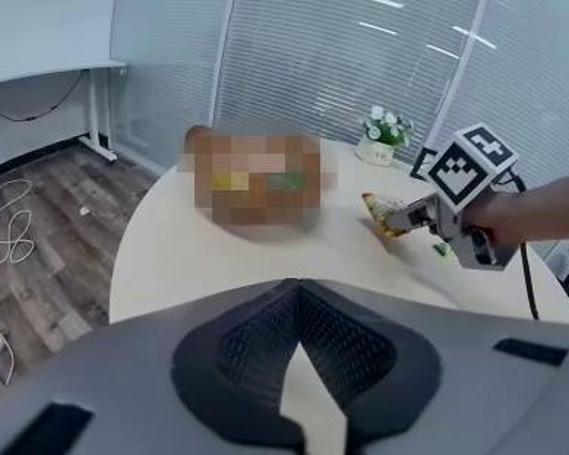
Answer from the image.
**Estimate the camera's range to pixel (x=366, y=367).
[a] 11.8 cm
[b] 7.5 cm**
[b] 7.5 cm

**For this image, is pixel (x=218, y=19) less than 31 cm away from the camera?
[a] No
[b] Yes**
[a] No

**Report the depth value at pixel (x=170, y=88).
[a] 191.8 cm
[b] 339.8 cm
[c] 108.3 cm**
[c] 108.3 cm

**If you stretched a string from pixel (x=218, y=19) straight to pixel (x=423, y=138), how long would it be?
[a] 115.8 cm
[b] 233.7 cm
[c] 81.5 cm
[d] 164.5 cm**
[a] 115.8 cm

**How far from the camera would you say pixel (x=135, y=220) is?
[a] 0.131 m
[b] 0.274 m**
[b] 0.274 m

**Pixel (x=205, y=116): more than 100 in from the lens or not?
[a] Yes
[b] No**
[b] No

